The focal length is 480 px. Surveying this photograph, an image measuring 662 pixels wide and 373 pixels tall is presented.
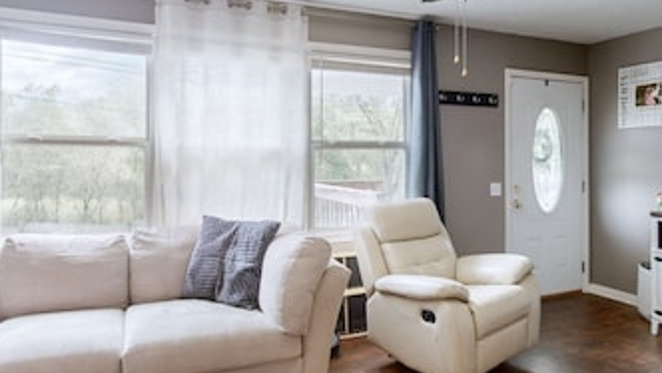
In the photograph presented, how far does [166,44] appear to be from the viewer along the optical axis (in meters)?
3.11

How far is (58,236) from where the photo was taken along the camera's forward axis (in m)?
2.84

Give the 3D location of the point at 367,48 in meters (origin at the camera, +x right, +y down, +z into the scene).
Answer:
(0.30, -1.09, 3.67)

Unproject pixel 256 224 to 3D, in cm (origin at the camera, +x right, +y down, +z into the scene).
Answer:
(-42, 21, 283)

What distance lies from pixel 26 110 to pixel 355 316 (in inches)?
99.9

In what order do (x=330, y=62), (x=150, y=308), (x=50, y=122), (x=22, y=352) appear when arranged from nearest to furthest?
(x=22, y=352)
(x=150, y=308)
(x=50, y=122)
(x=330, y=62)

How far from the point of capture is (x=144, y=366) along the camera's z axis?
2.11 m

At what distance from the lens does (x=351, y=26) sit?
11.9 ft

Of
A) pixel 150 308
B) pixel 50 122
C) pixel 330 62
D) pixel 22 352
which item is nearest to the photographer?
pixel 22 352

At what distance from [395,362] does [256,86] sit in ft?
6.75

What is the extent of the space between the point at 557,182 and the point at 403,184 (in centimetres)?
162

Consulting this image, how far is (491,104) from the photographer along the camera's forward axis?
13.3 feet

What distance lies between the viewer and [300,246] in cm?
241

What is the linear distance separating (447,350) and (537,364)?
0.86 m

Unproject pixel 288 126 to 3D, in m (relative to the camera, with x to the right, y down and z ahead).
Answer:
(-0.29, -0.44, 3.41)

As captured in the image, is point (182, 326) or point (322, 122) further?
point (322, 122)

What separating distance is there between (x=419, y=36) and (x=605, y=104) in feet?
6.60

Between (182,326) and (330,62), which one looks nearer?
(182,326)

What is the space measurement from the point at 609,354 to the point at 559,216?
1577mm

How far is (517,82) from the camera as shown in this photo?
417 centimetres

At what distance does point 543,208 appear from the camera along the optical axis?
4352 mm

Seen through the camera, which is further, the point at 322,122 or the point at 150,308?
the point at 322,122

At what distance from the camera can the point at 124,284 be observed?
8.83 feet
